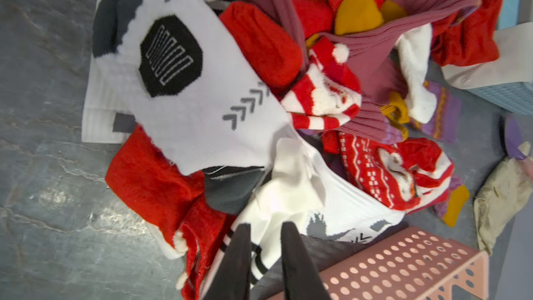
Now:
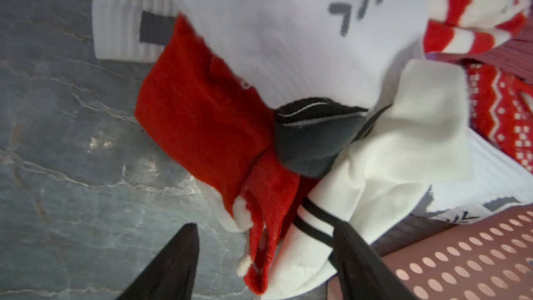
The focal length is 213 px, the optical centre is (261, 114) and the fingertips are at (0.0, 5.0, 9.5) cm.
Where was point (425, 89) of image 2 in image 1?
[286, 156]
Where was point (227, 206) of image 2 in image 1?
[168, 238]
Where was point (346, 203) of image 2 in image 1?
[258, 231]
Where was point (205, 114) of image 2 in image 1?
[154, 176]
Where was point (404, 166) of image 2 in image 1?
[289, 202]
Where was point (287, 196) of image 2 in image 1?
[215, 227]
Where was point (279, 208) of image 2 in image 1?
[209, 236]
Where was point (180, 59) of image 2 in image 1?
[138, 146]
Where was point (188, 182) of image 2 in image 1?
[140, 224]
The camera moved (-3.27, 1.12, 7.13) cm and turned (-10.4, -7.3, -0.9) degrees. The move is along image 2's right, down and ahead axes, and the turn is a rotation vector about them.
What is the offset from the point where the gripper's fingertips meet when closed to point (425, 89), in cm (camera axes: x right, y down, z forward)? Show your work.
In image 1: (286, 156)
Lens distortion: small
Corrected for the turn = (286, 156) rotated by (10.4, 7.3, 0.9) degrees = (313, 118)
Shift in x = 313 - 425 = -112 px
Pixels from centre = 313 - 261 = 52 px
Depth = (focal length × move right - pixels from centre × move ahead) / shift = (213 × (-3.27) - 52 × 7.13) / (-112) = (-696.51 - 370.76) / (-112) = -1067.27 / (-112) = 9.5 cm
Right of the camera = (x - centre x) × depth / focal length = (425 - 261) × 9.5 / 213 = 7.3 cm
Down from the camera = (y - centre y) × depth / focal length = (89 - 114) × 9.5 / 213 = -1.1 cm
Offset = (right, down, depth) - fingertips = (7.3, -1.1, 9.5) - (0.0, 5.0, 9.5) = (7.3, -6.1, 0.0) cm
Between the fingers? no
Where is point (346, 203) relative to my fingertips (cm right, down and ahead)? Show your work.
In image 1: (258, 231)
Lens distortion: small
Corrected for the turn = (258, 231) rotated by (10.4, 7.3, 0.9) degrees = (283, 185)
Shift in x = 283 - 346 = -63 px
Pixels from centre = 283 - 261 = 22 px
Depth = (focal length × move right - pixels from centre × move ahead) / shift = (213 × (-3.27) - 22 × 7.13) / (-63) = (-696.51 - 156.86) / (-63) = -853.37 / (-63) = 13.5 cm
Right of the camera ≈ 5.4 cm
Down from the camera ≈ 5.3 cm
Offset = (right, down, depth) - fingertips = (5.4, 5.3, 13.5) - (0.0, 5.0, 9.5) = (5.4, 0.3, 4.0) cm
Between the fingers? no
